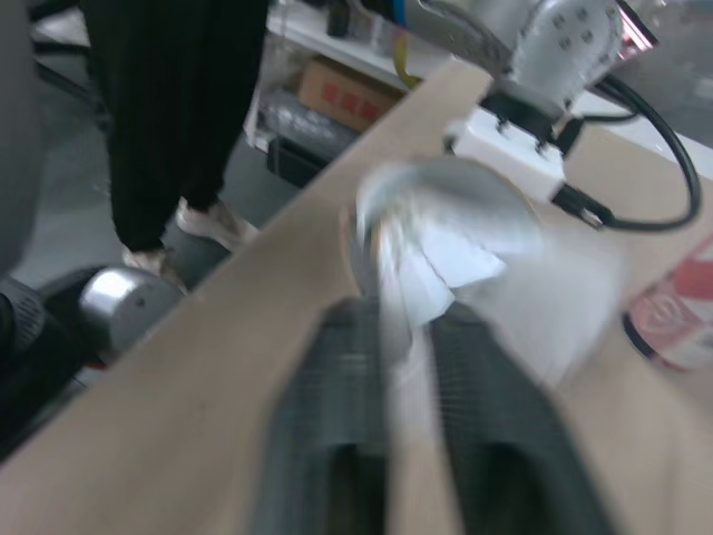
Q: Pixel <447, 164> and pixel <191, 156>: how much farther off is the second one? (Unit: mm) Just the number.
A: 824
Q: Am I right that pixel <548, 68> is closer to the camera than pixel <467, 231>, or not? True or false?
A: False.
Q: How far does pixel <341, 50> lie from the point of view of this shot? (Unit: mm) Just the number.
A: 1231
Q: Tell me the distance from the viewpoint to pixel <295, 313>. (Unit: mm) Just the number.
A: 275
